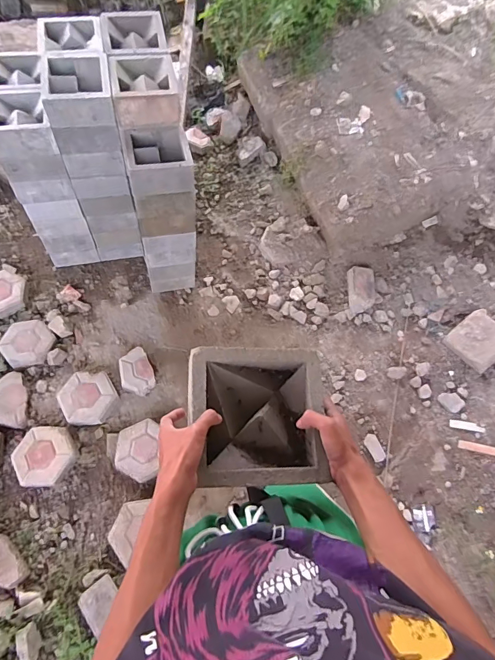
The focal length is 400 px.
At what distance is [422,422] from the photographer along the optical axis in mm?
1609

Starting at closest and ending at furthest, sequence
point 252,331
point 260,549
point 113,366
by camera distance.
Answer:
point 260,549 → point 113,366 → point 252,331

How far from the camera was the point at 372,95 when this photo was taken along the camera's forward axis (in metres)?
1.808

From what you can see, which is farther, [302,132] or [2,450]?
[302,132]

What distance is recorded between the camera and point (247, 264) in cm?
186.9

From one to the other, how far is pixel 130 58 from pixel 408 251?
1.368 metres

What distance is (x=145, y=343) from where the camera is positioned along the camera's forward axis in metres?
1.643

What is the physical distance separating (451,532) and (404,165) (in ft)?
4.776

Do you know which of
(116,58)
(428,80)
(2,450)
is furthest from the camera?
(428,80)

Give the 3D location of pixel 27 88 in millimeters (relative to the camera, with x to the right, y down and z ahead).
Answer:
(-711, -779, 1255)

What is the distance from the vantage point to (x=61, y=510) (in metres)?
1.296

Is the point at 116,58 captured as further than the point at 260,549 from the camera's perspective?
Yes

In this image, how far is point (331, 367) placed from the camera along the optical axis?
1685 mm

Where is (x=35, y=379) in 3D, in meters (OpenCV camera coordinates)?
(-0.823, 0.194, 1.498)

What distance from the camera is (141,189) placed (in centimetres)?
120.8

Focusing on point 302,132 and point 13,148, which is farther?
point 302,132

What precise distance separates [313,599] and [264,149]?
6.709ft

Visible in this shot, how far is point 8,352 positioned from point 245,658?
1.562 metres

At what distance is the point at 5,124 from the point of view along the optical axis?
117.3 centimetres

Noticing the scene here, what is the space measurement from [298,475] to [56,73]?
1312 mm

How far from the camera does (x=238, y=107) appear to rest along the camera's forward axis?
6.866 feet

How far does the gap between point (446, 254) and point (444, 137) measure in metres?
0.526

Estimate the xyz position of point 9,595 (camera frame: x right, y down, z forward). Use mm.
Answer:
(-706, 784, 1134)
